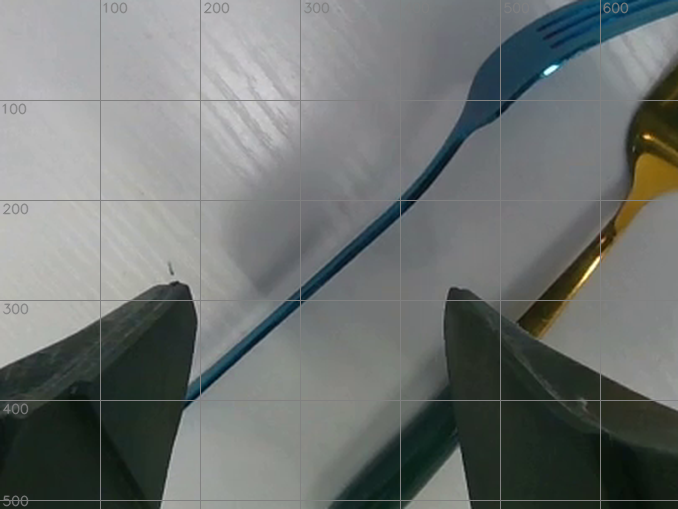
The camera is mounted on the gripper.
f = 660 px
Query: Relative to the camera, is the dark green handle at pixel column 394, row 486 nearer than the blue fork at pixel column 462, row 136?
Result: no
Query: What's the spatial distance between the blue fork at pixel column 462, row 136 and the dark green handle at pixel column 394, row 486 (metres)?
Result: 0.100 meters
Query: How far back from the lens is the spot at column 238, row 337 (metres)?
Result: 0.180 meters
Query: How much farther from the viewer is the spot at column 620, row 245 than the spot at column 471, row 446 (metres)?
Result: 0.034 meters
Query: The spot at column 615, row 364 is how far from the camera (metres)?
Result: 0.161 meters
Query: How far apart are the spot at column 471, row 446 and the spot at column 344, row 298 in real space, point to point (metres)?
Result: 0.062 meters
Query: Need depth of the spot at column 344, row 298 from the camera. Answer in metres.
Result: 0.169 meters
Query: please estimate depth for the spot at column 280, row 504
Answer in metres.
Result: 0.202 meters
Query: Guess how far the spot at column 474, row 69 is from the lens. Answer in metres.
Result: 0.140 meters
